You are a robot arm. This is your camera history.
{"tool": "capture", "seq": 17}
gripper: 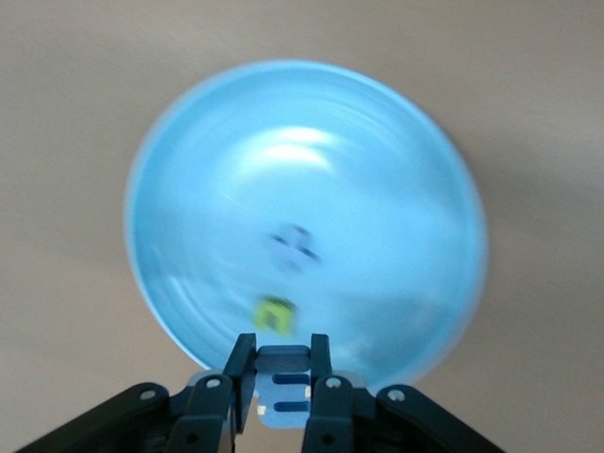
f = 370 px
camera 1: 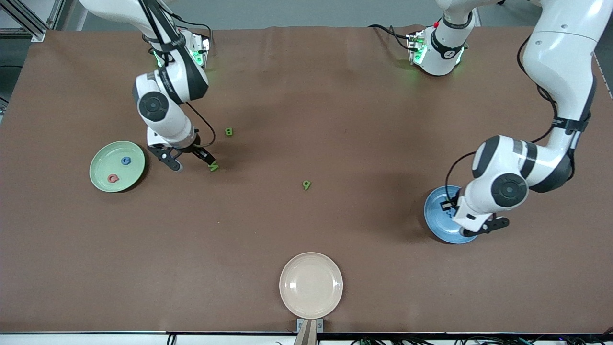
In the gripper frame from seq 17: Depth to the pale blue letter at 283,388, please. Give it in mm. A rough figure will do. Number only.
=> 152
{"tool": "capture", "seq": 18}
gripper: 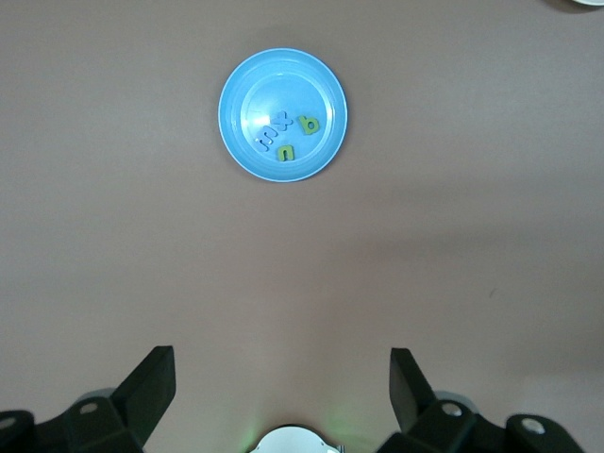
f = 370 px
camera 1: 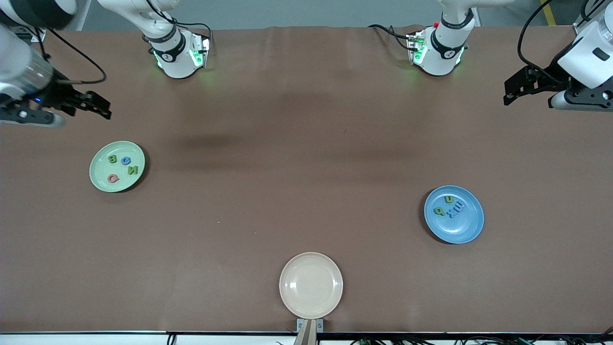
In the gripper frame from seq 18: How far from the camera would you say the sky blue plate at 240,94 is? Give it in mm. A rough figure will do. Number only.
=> 568
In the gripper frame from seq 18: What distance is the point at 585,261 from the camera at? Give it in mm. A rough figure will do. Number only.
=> 639
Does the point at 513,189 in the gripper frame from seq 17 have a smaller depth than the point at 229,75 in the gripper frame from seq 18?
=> Yes
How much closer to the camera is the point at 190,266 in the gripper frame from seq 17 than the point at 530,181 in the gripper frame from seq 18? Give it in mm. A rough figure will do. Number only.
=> 375
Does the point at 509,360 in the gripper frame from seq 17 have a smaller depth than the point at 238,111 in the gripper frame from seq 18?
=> Yes
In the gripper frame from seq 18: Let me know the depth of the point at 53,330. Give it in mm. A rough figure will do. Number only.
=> 668
